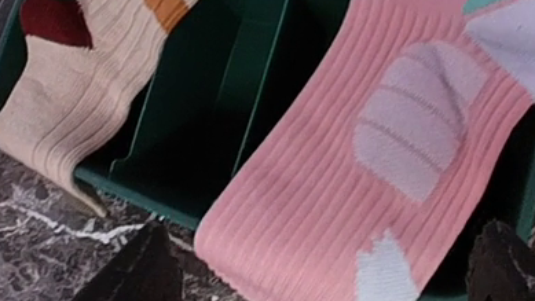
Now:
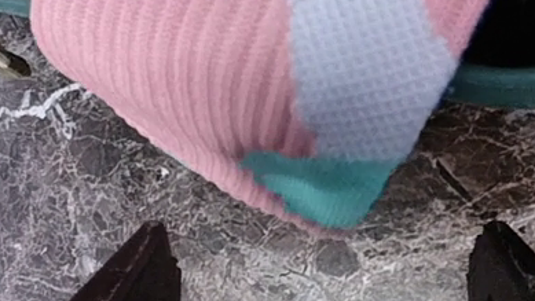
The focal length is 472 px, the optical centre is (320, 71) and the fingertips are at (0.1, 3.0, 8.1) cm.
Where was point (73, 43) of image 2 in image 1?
[229, 256]
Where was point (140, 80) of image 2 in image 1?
[270, 280]
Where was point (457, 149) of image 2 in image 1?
out of view
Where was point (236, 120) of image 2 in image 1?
[318, 300]
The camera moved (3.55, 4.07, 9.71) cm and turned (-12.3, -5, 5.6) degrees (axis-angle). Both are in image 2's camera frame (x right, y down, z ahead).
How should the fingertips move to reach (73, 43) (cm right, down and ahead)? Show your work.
Match in image 1: (229, 256)
Lens distortion: too large to triangulate
Depth ~ 8.7 cm
Right of the camera ~ -5.0 cm
Down from the camera ~ -0.6 cm
From the fingertips = (right, down, depth) - fingertips = (-5.0, -0.6, 8.7) - (0.1, 3.0, 8.1) = (-5.1, -3.6, 0.6) cm
If I closed now, would that point be between the fingertips? no
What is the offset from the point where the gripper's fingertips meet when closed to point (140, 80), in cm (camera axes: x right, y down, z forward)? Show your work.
Match in image 1: (270, 280)
Lens distortion: noticeable, but triangulation still works here
With the camera's turn undone = (270, 280) rotated by (12.3, 5, -5.6) degrees = (328, 169)
Disparity in x = 328 - 140 = 188 px
Pixels from centre = 328 - 320 = 8 px
Depth = (focal length * move right - pixels from centre * move ahead) / disparity = (472 * 3.55 - 8 * 9.71) / 188 = (1675.6 - 77.68) / 188 = 1597.92 / 188 = 8.5 cm
Right of the camera ~ -3.4 cm
Down from the camera ~ 0.2 cm
From the fingertips = (right, down, depth) - fingertips = (-3.4, 0.2, 8.5) - (0.1, 3.0, 8.1) = (-3.5, -2.8, 0.4) cm
If I closed now, would that point be between the fingertips? no
